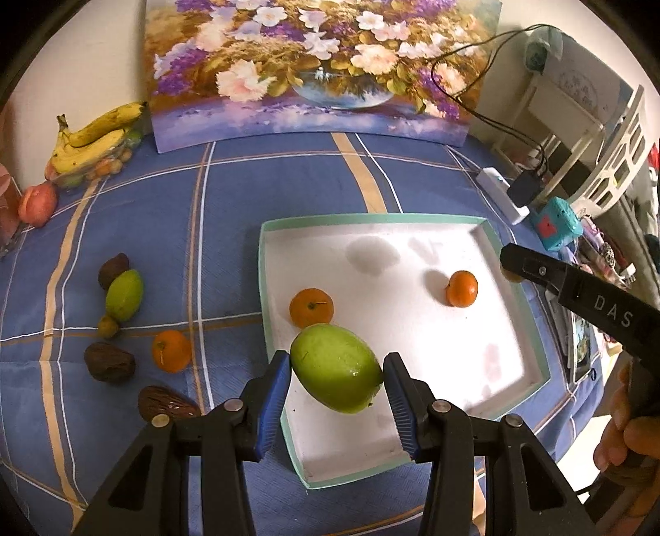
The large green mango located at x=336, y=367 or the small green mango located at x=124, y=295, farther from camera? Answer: the small green mango
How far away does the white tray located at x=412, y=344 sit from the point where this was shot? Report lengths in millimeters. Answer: 225mm
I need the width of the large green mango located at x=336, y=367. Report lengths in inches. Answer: 1.8in
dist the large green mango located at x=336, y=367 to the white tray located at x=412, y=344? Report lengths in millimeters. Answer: 143mm
